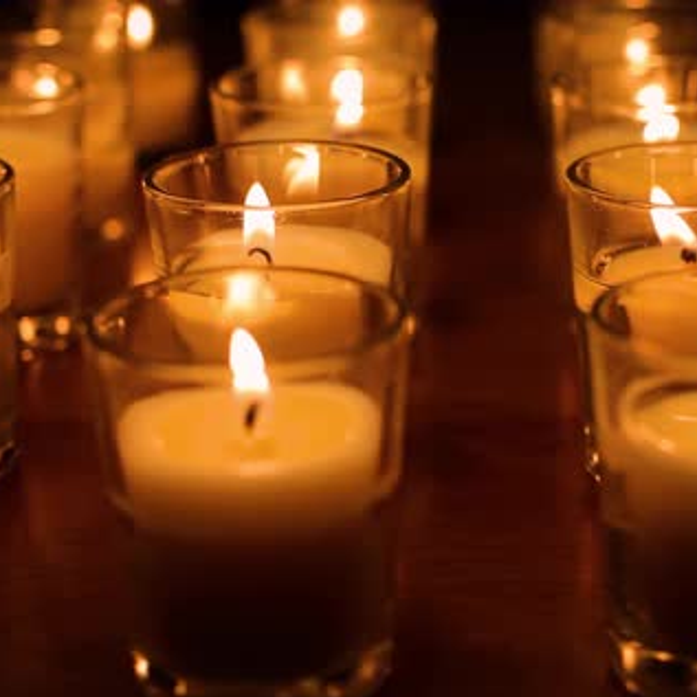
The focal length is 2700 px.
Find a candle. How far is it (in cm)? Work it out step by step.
Position in the image: (258, 524)
Endpoints: (240, 330), (271, 678)
Span in the image = √((271 - 240)² + (678 - 330)²) = 349 px
Physical span ≈ 5.5 cm
Distance from the camera = focal length × physical span / span in the image = 2700 × 5.5 / 349 = 42.6 cm
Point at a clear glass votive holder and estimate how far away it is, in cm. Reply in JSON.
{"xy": [256, 484], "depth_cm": 41.9}
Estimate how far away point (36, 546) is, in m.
0.488
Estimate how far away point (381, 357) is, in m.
0.426
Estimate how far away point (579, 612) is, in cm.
46.0
